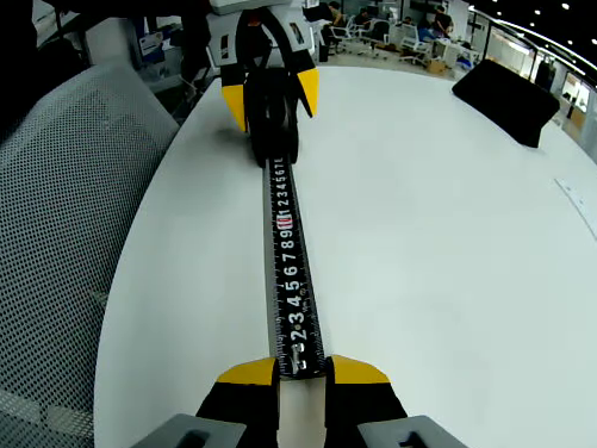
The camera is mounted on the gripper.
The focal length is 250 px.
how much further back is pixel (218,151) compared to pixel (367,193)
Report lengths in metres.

Roughly 0.053 metres

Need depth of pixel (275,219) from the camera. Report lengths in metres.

Roughly 0.184 metres

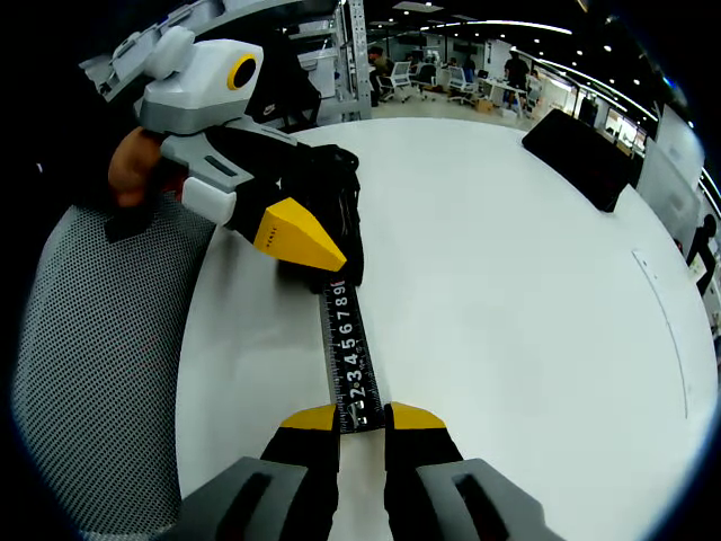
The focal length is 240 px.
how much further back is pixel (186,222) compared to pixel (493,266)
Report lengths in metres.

Roughly 0.038 metres

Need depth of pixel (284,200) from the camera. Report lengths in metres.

Roughly 0.124 metres

